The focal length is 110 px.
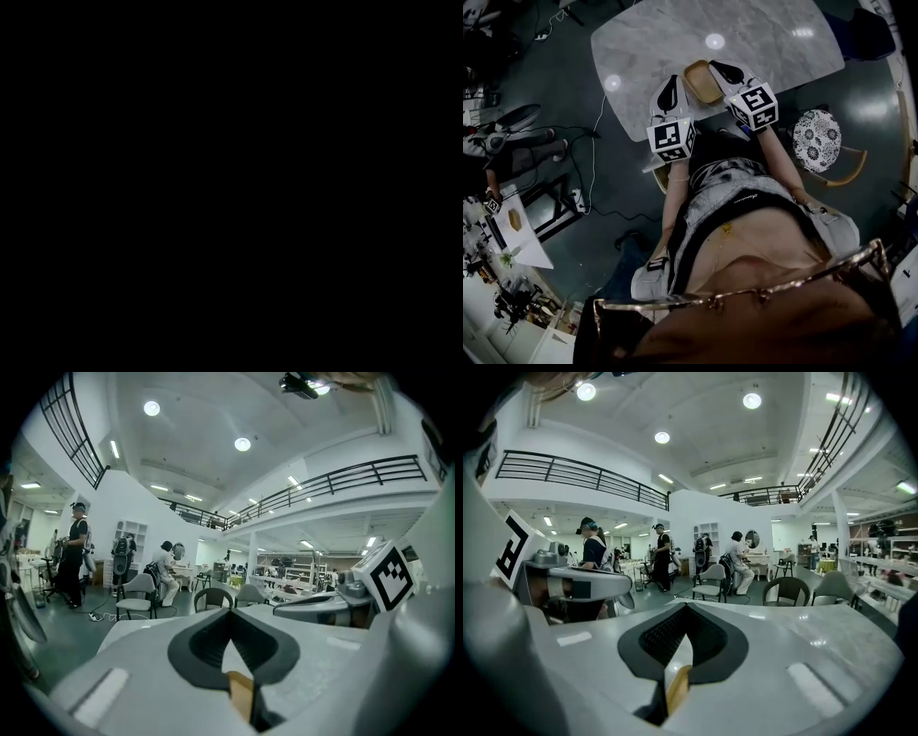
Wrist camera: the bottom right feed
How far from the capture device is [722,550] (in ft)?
10.887

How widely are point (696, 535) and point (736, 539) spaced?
6.076 ft

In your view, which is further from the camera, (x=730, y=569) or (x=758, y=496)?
(x=758, y=496)

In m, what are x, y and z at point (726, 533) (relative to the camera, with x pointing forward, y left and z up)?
(3.272, -1.213, 0.564)

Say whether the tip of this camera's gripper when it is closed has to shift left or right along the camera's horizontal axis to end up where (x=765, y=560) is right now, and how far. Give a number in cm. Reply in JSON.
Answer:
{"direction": "right", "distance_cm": 208.3}

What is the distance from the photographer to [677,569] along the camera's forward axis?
3735mm

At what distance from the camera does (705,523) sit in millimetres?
3606

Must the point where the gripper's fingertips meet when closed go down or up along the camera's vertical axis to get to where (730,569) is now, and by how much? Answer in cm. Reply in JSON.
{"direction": "down", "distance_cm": 30.8}

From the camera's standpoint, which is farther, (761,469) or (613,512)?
(761,469)

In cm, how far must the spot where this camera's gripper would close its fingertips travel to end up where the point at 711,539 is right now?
350.0

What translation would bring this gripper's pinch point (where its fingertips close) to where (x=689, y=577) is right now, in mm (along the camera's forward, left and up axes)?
(3403, -53, -819)

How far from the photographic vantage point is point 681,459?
458.2 cm

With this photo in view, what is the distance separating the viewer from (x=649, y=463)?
3.737 meters

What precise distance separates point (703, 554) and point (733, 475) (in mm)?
6083

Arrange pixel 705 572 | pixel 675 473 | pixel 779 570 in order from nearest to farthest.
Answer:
1. pixel 705 572
2. pixel 779 570
3. pixel 675 473

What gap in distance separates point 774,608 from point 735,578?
5.665 ft

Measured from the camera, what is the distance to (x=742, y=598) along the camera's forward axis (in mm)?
1896

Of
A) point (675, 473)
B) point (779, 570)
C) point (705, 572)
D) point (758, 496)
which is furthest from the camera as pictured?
point (675, 473)

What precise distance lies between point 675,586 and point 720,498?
10.233ft

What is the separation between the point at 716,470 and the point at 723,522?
445.9 centimetres

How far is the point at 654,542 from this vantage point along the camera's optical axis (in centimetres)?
400.0

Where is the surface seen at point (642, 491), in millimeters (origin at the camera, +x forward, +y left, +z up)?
(3705, 1770, 2329)

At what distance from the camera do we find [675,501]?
4.428 m

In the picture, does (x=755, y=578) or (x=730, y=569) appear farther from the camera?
(x=755, y=578)

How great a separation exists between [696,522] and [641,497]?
7.385 feet

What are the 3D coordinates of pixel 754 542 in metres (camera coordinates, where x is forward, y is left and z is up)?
(2.924, -2.003, 0.279)

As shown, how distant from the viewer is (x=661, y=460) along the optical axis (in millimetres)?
4067
